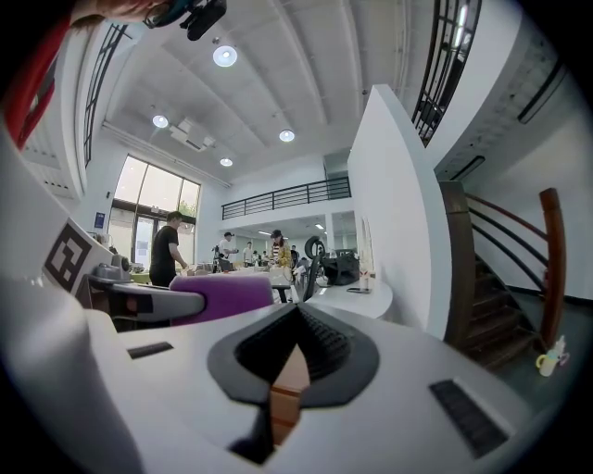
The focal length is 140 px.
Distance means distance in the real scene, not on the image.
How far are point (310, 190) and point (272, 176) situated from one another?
1.905 meters

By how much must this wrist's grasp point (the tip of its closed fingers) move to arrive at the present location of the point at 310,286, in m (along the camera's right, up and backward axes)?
(0.076, -0.238, -0.686)

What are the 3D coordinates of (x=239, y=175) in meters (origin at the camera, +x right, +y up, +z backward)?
(-2.945, 3.049, -6.318)

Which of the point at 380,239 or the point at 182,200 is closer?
the point at 380,239

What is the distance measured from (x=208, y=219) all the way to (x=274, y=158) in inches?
156.75

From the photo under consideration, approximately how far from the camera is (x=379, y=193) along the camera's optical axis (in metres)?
1.100

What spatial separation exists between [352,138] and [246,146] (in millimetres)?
4413

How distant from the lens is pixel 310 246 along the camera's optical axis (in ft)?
3.060

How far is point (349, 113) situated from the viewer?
411.3cm

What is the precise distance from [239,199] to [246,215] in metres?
0.994

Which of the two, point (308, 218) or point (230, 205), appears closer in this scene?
point (308, 218)

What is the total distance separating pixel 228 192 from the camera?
6.467 meters

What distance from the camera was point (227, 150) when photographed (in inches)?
204.58

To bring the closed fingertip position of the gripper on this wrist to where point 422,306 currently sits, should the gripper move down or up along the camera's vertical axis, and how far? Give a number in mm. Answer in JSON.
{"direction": "down", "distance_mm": 251}

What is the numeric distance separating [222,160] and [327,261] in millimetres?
5870

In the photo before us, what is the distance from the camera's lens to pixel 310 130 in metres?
5.004

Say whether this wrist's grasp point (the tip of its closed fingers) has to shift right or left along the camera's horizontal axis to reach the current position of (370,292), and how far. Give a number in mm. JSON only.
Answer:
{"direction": "right", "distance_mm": 448}

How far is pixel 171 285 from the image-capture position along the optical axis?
0.410ft

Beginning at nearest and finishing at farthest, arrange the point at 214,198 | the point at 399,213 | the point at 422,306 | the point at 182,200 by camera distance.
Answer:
the point at 422,306
the point at 399,213
the point at 182,200
the point at 214,198

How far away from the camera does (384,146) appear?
74.7 cm

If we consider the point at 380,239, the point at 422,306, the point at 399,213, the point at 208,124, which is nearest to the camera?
the point at 422,306

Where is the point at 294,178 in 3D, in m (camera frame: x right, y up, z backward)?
(-0.191, 2.299, -5.241)

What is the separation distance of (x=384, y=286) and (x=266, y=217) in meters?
4.987

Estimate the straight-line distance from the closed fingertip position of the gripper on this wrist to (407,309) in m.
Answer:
0.855

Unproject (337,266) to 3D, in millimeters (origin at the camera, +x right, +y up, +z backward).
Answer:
(310, -235, -1091)

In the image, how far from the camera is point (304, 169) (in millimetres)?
5152

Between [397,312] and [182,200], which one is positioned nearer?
[397,312]
